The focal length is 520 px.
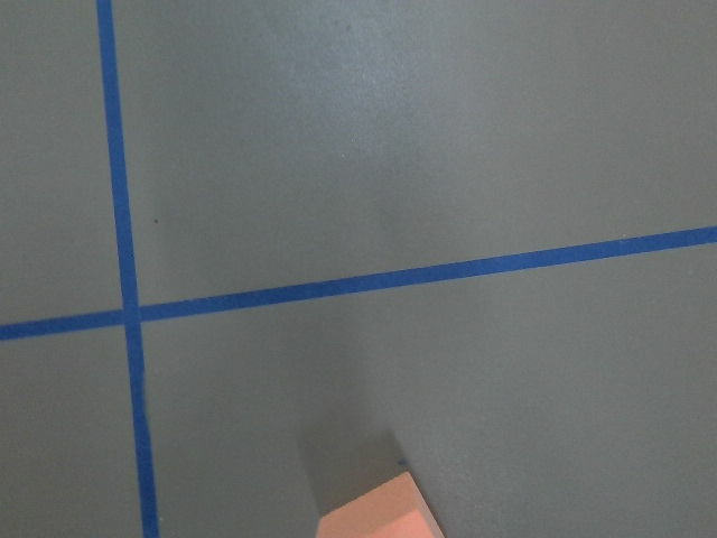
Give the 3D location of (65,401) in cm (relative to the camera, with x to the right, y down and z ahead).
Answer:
(-18.1, 8.3, 31.8)

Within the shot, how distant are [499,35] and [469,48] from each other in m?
0.021

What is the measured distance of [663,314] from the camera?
1.048ft

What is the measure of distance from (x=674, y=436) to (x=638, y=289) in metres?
0.092

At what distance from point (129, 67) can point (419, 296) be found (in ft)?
0.776

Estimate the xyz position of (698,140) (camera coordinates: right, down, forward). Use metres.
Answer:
(0.215, -0.080, 0.326)

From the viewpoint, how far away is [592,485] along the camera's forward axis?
1.028 ft

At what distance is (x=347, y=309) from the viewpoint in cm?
32.0

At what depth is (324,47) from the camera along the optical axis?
33.2cm

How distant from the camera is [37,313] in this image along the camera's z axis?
0.322 m

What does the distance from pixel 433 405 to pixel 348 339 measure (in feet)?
0.214

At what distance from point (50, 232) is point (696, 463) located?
424mm

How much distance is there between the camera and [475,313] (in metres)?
0.320

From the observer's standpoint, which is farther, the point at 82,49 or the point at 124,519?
the point at 82,49

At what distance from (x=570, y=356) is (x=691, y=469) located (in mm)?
99

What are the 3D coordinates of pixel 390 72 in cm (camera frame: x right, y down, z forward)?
(2.0, -12.5, 33.0)

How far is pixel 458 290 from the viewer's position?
0.321m

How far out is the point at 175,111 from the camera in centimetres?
33.0

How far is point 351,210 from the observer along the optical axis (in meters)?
0.325
